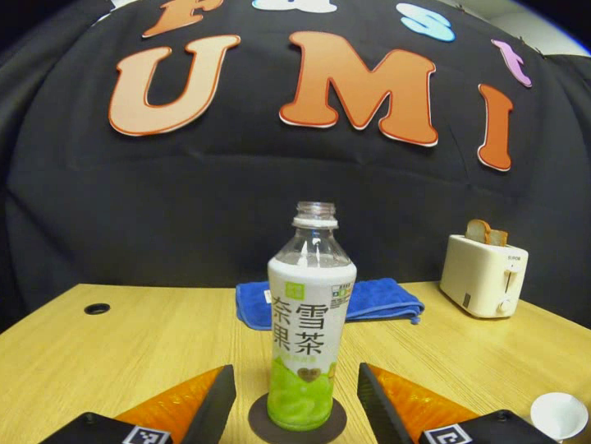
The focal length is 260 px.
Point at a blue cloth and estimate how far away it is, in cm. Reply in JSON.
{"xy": [379, 300], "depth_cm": 17.2}
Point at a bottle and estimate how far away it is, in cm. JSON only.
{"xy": [310, 267], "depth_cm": 5.7}
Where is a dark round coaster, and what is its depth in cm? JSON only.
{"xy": [295, 440], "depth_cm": 6.5}
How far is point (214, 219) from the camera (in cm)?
18.8
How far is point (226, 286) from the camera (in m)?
0.208
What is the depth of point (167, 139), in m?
0.160
